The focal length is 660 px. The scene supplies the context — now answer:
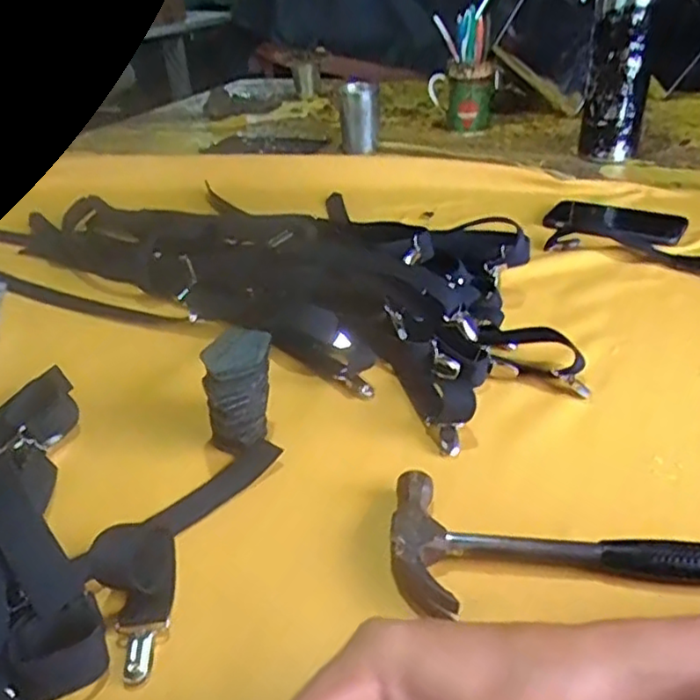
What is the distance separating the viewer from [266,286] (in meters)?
0.603

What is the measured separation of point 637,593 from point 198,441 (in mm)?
302

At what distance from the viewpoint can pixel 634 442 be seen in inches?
17.95

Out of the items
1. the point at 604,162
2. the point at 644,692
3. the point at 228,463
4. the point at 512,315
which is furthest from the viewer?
the point at 604,162

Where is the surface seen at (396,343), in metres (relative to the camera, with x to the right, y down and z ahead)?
(0.037, -0.005, 0.531)

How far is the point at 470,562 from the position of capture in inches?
14.59

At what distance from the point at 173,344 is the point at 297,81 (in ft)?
3.252

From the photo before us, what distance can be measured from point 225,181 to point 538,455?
0.621 m

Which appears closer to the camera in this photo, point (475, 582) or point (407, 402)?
point (475, 582)

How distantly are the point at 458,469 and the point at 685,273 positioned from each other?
361 mm

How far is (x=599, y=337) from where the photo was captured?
0.567 metres

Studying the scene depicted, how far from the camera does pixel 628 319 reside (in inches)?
23.10

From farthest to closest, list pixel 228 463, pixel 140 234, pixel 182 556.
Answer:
1. pixel 140 234
2. pixel 228 463
3. pixel 182 556

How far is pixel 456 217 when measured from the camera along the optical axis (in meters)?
0.819

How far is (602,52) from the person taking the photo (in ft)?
2.740

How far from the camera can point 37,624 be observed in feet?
1.088

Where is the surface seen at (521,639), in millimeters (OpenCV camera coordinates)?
(61, 103, 234)

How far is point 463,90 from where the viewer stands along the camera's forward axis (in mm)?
1078

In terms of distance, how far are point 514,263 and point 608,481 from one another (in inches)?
10.91

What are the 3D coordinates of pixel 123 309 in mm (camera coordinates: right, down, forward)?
(-229, -40, 662)

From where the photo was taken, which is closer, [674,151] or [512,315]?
[512,315]

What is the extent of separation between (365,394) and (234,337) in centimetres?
11.6

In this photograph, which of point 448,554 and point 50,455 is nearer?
point 448,554
